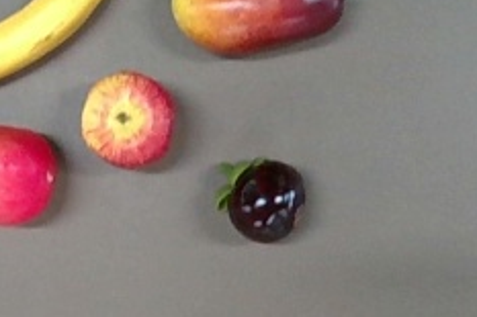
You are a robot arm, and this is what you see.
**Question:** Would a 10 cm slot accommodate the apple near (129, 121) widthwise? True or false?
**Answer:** True.

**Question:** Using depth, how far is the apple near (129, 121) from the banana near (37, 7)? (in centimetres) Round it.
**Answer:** 12 cm.

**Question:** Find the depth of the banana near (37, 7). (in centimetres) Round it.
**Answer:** 59 cm.

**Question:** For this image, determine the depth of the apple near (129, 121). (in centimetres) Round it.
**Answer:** 56 cm.

